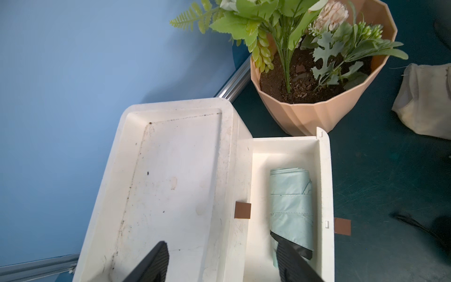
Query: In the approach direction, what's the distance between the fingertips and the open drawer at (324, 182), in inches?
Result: About 4.6 inches.
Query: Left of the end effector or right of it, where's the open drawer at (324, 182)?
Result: Right, I think.
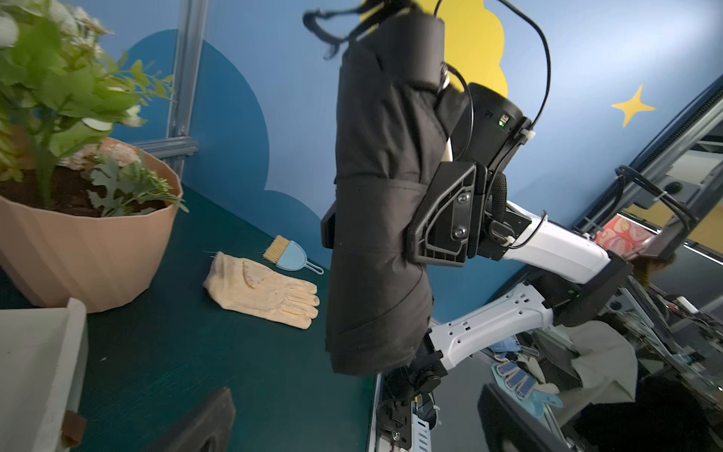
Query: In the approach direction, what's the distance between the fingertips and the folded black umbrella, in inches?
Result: About 2.1 inches.
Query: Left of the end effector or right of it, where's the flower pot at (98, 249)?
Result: Left, I think.
